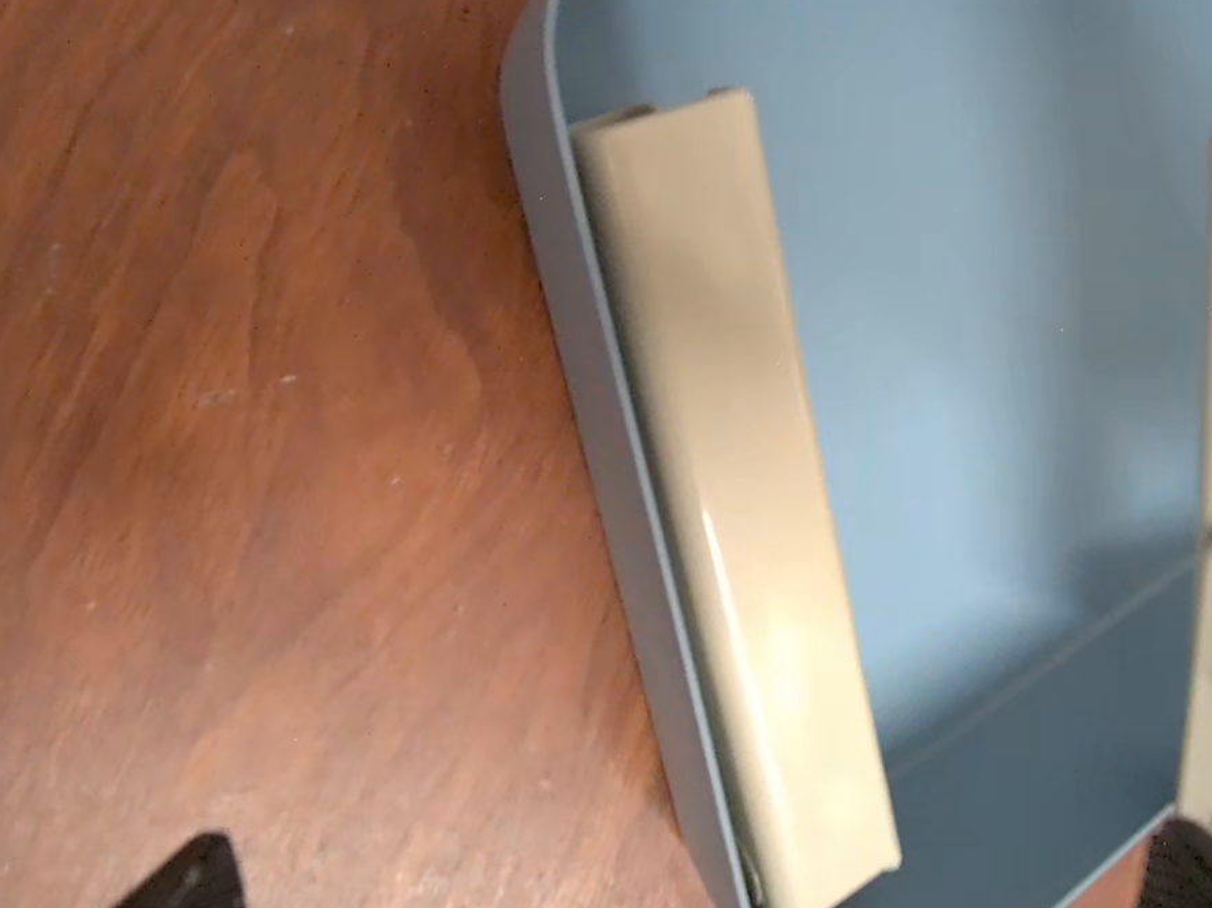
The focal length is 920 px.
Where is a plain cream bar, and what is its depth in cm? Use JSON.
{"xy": [673, 177], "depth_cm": 12.6}
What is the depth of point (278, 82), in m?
0.14
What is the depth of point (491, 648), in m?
0.16
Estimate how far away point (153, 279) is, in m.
0.13
